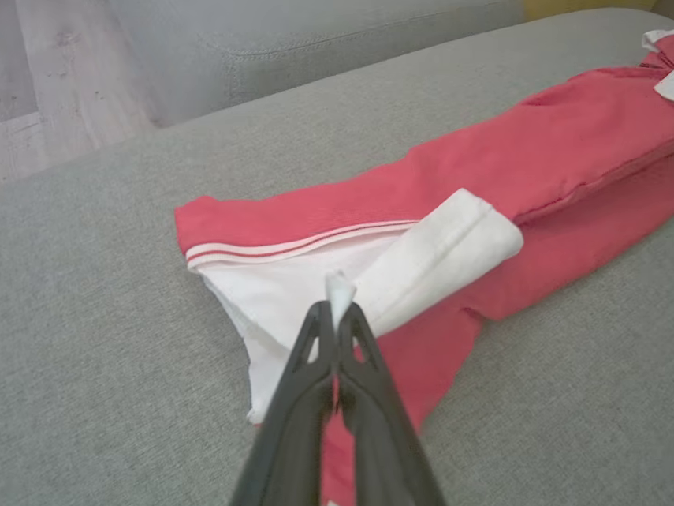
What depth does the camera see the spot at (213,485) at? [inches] 6.4 in.
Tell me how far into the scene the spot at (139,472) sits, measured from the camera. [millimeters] 163 mm.
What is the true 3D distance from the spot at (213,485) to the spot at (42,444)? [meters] 0.085 m.
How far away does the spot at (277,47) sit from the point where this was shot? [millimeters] 487 mm.
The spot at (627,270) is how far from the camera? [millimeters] 243 mm.
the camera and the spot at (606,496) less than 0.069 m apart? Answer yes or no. No.
